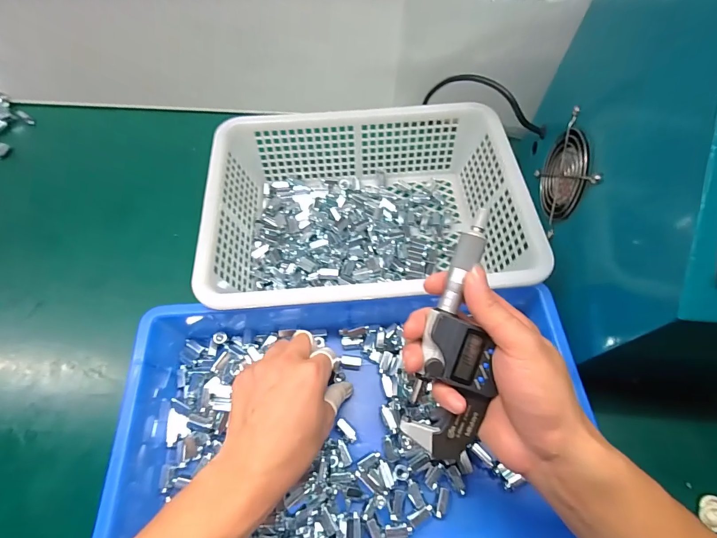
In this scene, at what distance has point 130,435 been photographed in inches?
10.83

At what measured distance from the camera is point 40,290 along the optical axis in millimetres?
399

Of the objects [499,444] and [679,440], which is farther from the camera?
[679,440]

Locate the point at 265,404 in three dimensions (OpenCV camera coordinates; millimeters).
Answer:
(-66, 97, 255)

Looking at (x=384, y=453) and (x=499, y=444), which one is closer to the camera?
(x=499, y=444)

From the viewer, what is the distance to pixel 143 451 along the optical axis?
305mm

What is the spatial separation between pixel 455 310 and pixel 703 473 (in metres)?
0.281

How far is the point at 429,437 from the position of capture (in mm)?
239

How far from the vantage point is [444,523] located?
289 millimetres

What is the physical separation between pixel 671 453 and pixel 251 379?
373 millimetres

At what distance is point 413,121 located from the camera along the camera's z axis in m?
0.417

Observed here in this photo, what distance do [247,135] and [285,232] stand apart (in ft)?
0.397

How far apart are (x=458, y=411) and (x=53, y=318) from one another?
423 mm

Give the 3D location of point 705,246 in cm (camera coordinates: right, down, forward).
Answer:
(19.5, -1.3, 20.0)

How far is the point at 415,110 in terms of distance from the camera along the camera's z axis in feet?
1.344

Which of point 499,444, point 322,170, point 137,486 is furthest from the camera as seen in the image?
point 322,170

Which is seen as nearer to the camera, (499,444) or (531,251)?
(499,444)

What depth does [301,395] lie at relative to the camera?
10.17 inches

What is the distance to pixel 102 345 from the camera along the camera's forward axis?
1.236 feet

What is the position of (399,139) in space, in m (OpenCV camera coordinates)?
(0.050, -0.157, 0.432)

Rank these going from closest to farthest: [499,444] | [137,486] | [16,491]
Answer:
1. [499,444]
2. [137,486]
3. [16,491]

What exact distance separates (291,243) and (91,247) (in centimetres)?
24.4

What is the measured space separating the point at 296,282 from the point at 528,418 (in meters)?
0.251
